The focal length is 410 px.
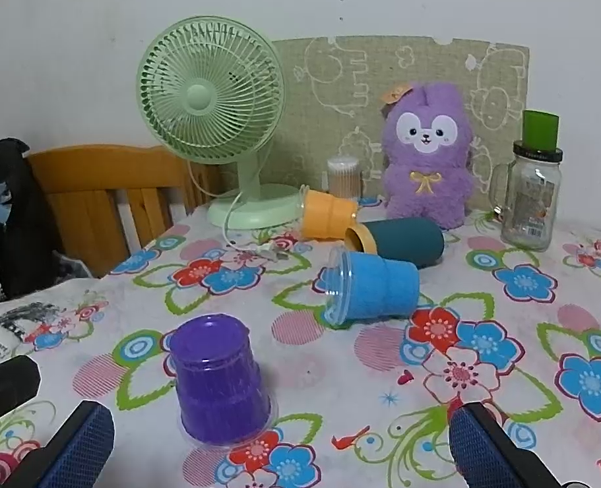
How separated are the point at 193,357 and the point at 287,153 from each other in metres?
0.553

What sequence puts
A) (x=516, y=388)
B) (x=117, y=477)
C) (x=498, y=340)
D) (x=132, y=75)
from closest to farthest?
(x=117, y=477) → (x=516, y=388) → (x=498, y=340) → (x=132, y=75)

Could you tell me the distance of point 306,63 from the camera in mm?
656

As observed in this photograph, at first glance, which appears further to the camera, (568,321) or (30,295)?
(30,295)

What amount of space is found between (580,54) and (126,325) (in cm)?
76.2

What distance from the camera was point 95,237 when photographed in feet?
3.178

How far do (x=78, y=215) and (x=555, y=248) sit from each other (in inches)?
41.45

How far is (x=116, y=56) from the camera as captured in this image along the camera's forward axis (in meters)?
0.761

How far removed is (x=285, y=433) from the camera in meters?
0.274

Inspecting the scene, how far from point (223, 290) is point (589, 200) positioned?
61.5 cm

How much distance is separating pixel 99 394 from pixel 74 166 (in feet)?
2.474

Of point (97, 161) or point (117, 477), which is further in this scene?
point (97, 161)

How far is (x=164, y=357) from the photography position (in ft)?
1.182

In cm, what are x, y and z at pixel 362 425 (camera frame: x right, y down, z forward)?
(4.7, 13.2, 27.6)

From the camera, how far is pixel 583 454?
217 millimetres

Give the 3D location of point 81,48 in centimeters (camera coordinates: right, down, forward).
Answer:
(-50.2, -47.8, 77.7)

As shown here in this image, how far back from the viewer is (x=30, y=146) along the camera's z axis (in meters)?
0.957

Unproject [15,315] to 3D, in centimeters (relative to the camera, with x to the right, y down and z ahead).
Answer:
(-49.2, 11.1, 56.9)

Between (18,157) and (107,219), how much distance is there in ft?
1.023

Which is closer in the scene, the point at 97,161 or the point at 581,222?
the point at 581,222

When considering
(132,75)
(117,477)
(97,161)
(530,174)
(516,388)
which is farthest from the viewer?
(97,161)

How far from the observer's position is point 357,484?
0.751 feet

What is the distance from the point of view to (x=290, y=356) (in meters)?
0.354
